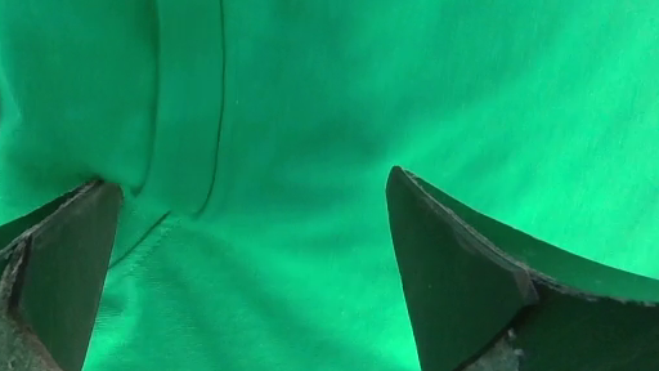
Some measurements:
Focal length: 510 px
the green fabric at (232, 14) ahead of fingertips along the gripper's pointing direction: 25 mm
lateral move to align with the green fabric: left: 4 mm
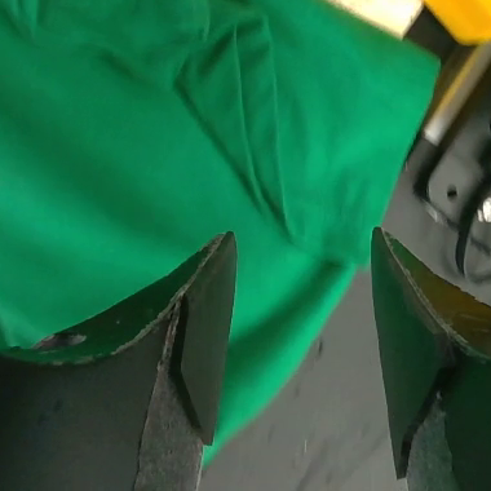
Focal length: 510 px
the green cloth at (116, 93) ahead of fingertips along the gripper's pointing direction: 64 mm
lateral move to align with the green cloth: left: 69 mm
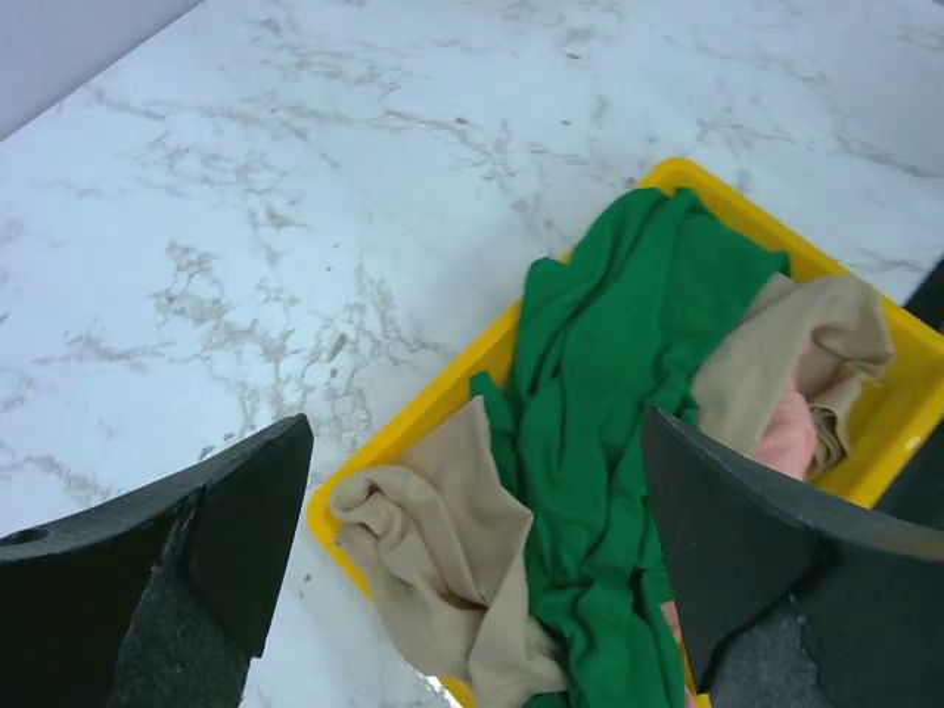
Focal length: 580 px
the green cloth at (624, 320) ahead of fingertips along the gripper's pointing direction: 177 mm
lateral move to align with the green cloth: right: 96 mm
